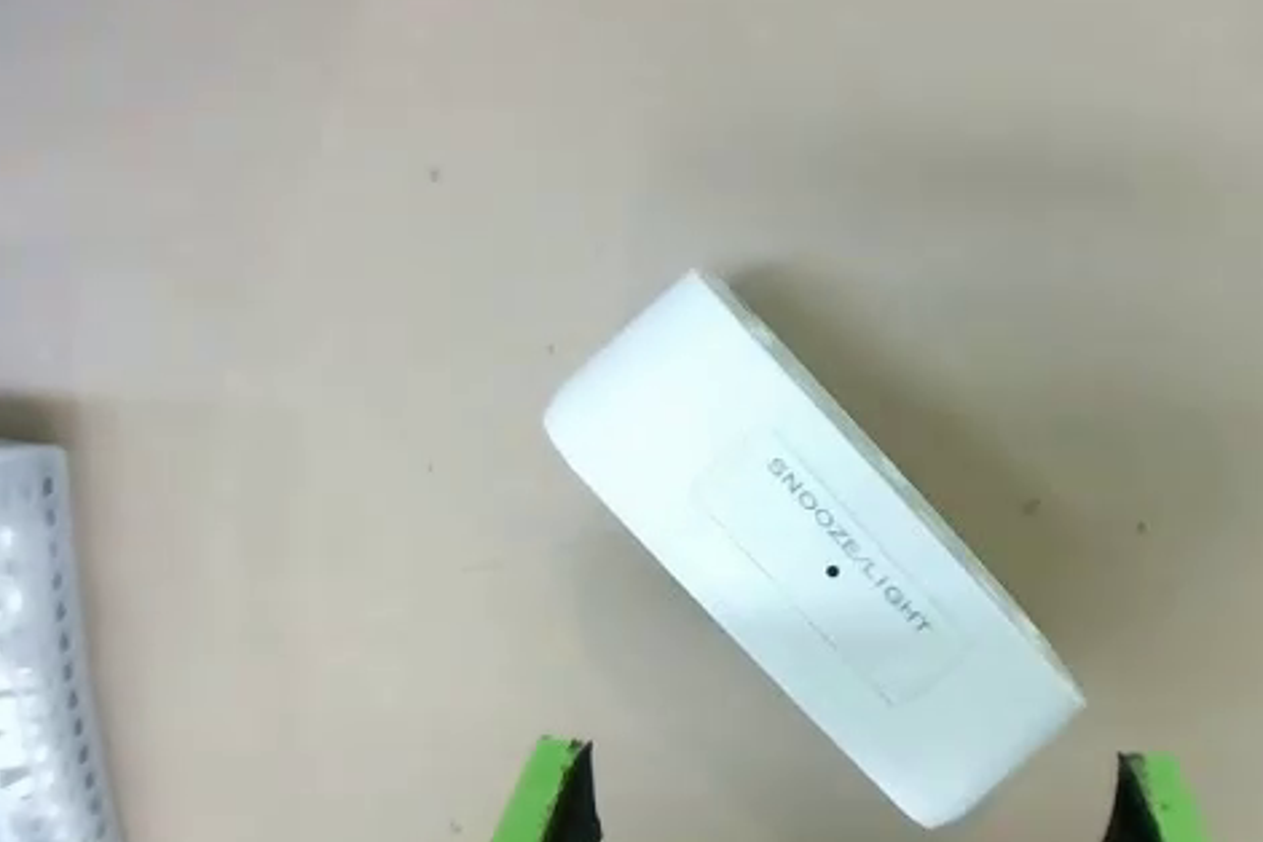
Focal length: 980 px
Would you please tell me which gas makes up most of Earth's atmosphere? Nitrogen
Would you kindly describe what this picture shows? A white device with rounded ends and a labelled top button lies on a plain beige surface between two green-and-black gripper tips, with part of a pale object with a row of dark marks at the left edge.
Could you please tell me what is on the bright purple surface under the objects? The surface is beige, not purple.
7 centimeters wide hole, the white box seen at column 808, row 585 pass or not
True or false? True.
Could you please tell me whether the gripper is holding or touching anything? No, the gripper's jaws are open and don't appear to be holding or touching anything.
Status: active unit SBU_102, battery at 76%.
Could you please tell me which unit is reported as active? SBU_102
